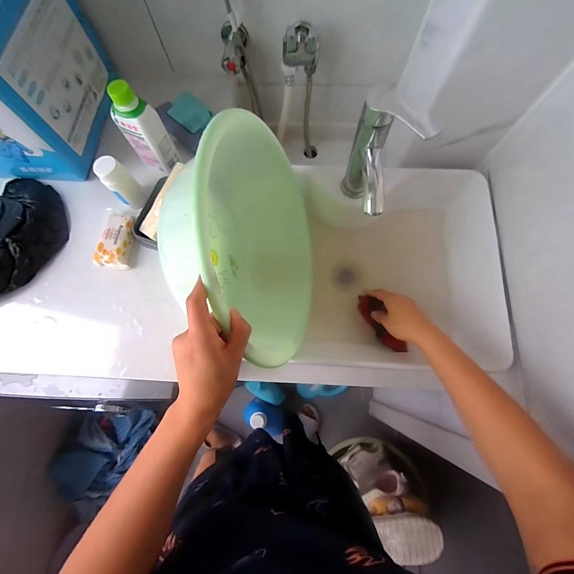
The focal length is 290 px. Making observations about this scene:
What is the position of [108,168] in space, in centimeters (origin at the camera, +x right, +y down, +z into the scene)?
(-26.9, -17.8, 44.4)

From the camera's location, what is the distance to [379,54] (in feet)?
1.853

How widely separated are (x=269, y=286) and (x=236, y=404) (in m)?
0.804

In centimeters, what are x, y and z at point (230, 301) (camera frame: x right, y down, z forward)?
(-10.4, 2.7, 53.8)

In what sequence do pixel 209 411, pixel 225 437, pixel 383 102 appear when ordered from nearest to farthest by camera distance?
pixel 209 411 < pixel 383 102 < pixel 225 437

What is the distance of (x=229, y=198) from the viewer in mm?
489

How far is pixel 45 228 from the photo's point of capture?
19.23 inches

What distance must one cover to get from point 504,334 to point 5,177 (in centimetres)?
89.8

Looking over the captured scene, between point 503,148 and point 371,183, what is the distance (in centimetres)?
29.6

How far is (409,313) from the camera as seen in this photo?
1.537ft

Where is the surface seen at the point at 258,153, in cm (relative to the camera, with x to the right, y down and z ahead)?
(-4.6, -21.2, 46.8)

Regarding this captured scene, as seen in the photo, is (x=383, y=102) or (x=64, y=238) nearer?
(x=383, y=102)

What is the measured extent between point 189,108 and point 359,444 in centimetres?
112.2

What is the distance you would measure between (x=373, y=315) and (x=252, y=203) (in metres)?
0.295

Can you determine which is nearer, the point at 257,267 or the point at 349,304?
the point at 257,267

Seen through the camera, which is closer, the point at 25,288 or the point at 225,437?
the point at 25,288

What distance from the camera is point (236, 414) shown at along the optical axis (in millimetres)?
1167

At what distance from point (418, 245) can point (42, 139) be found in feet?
2.126

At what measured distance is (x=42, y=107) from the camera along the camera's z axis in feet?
1.425

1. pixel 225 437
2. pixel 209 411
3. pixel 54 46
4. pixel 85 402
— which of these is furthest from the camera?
pixel 225 437

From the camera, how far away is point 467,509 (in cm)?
86.9

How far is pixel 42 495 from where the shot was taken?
97.9 cm

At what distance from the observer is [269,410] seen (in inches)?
43.69
